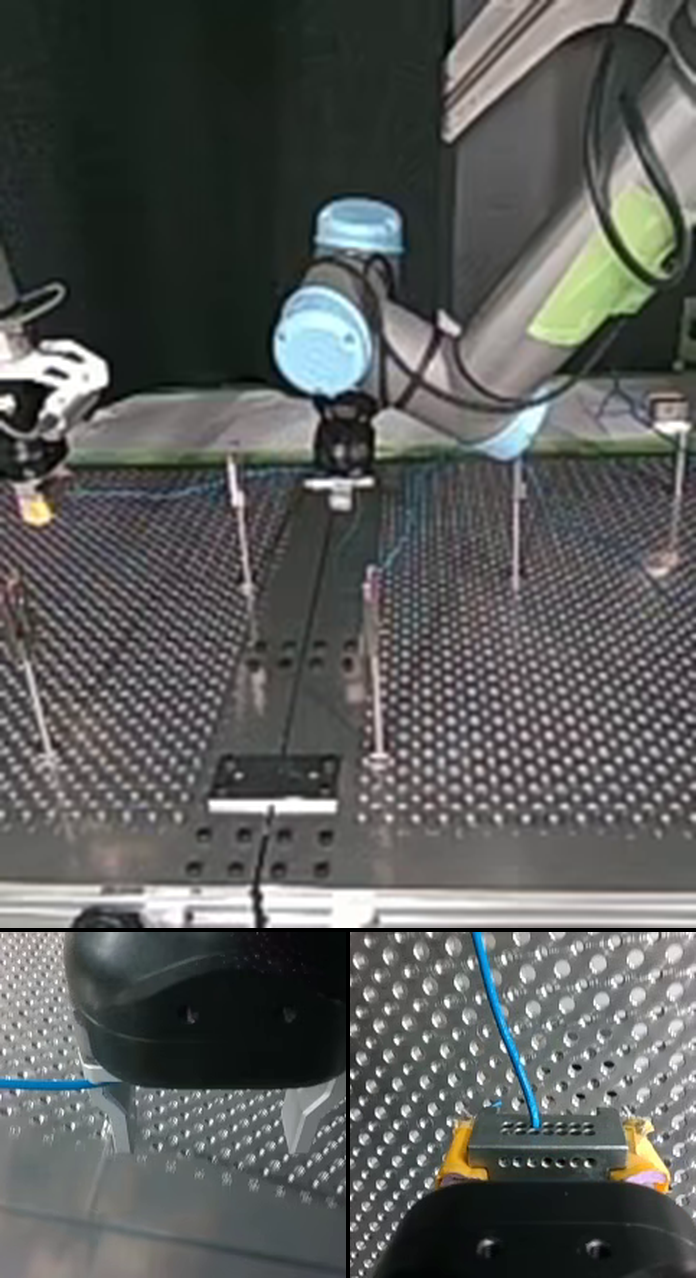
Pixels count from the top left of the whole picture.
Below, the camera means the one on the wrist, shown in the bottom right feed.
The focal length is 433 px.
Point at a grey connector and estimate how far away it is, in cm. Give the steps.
Position in the image: (545, 1138)
Edges: (470, 1143), (626, 1145)
Span in pixels = √((626 − 470)² + (1145 − 1143)²) = 156 px
Actual span ≈ 4.2 cm
Depth = focal length × actual span / span in pixels = 433 × 4.2 / 156 = 11.7 cm
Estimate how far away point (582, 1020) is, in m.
0.25
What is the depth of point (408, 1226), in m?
0.08
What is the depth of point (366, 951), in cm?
25.7
